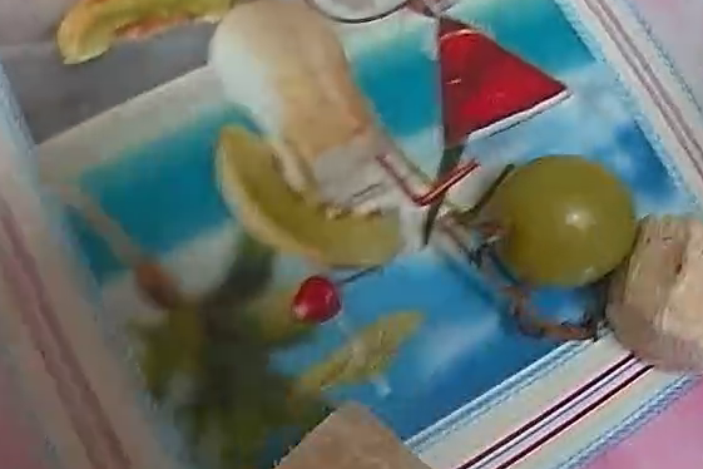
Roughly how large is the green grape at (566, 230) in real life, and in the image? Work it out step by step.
Real size ≈ 2.4 cm
Opposite edges: (541, 158), (586, 285)
Size in pixels = √((586 - 541)² + (285 - 158)²) = 135 px
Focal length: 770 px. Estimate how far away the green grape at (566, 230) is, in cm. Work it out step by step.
Depth = focal length · real size / size in pixels = 770 · 2.4 / 135 = 13.7 cm
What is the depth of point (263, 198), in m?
0.143
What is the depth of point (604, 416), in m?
0.148
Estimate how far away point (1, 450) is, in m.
0.123
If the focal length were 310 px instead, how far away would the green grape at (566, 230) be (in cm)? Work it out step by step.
Depth = focal length · real size / size in pixels = 310 · 2.4 / 135 = 5.5 cm
